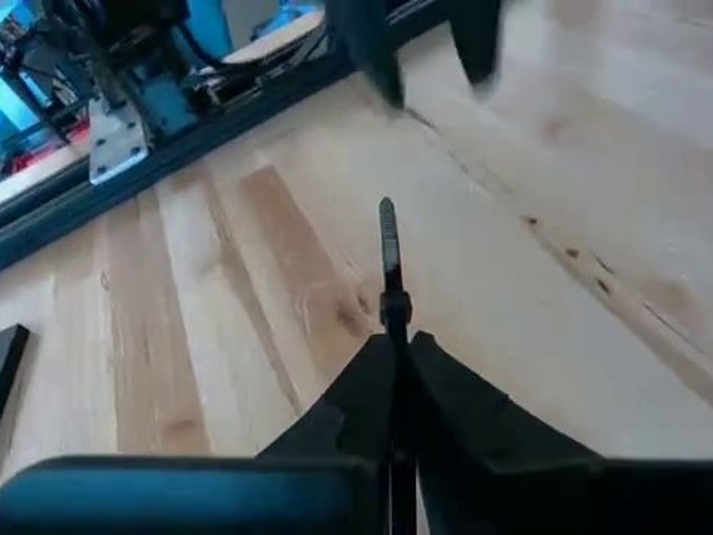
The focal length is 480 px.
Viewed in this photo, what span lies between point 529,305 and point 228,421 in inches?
5.58

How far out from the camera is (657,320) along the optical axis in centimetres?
18.2

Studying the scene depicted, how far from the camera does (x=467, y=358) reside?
0.197 meters

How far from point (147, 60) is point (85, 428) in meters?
0.248

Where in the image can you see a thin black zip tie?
(389, 253)

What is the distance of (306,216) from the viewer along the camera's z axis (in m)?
0.292

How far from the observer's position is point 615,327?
18.6cm

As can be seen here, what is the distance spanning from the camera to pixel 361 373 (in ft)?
0.267

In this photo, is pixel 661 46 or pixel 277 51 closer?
pixel 661 46

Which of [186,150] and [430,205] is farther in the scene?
[186,150]

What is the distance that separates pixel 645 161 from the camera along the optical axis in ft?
0.767

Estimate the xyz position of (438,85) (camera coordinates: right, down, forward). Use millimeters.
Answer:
(58, -128, 339)

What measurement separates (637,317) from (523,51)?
8.82 inches

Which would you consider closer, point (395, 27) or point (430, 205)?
point (430, 205)

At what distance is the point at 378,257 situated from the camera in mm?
250

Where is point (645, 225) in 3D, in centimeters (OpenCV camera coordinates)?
(12.6, -1.8, 21.1)

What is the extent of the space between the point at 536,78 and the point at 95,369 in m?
0.318

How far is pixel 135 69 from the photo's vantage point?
33.8 cm
